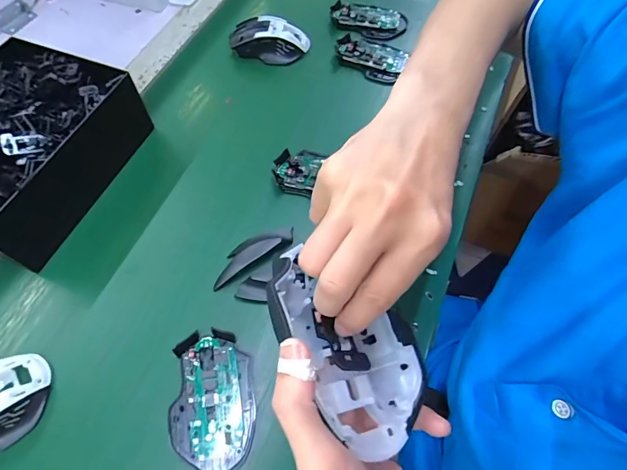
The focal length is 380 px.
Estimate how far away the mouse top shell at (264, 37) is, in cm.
55.2
